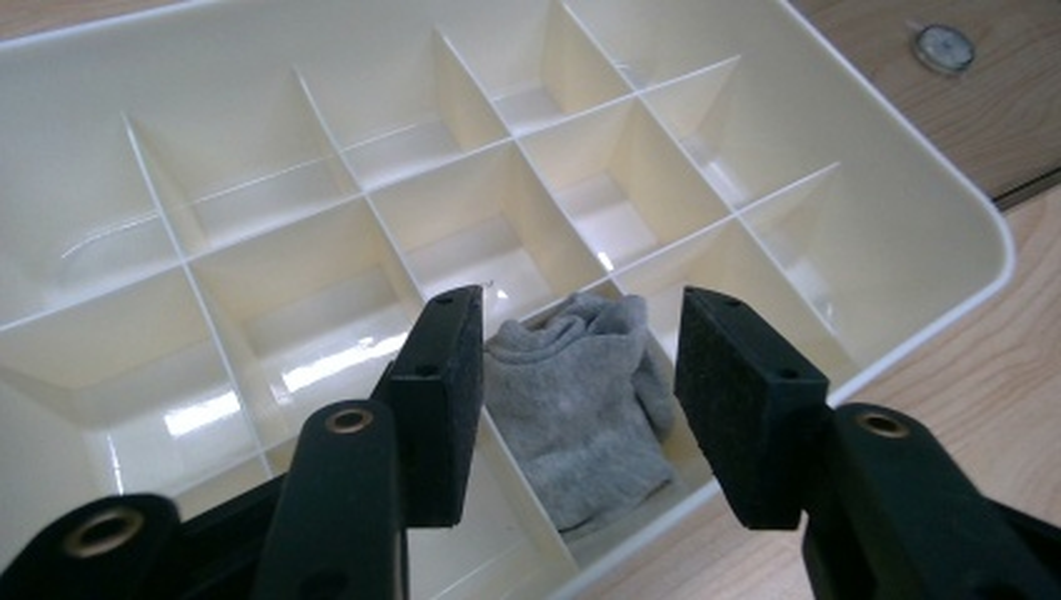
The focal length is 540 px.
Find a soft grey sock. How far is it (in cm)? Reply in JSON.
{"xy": [576, 393], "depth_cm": 15.8}
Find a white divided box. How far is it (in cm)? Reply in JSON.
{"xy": [289, 163], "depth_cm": 23.5}
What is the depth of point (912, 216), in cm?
19.4
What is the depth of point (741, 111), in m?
0.240
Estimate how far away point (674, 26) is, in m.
0.251
